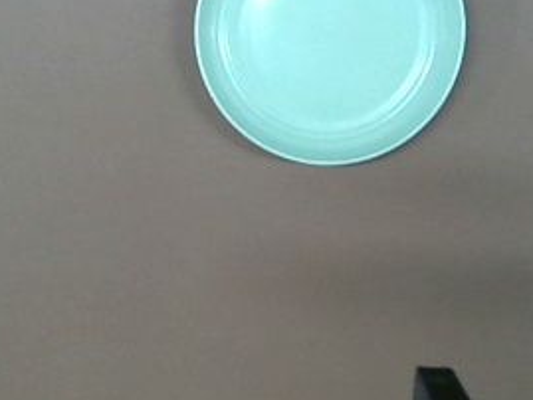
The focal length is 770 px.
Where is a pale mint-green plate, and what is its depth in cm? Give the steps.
Location: (331, 6)
Edge pixels: (195, 29), (464, 29)
Size in the image = 464 - 195 = 269 px
Physical size ≈ 19.9 cm
Distance from the camera = focal length * physical size / size in the image = 770 * 19.9 / 269 = 57.0 cm
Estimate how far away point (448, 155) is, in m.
0.598
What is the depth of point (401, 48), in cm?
58.6
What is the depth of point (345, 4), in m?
0.585
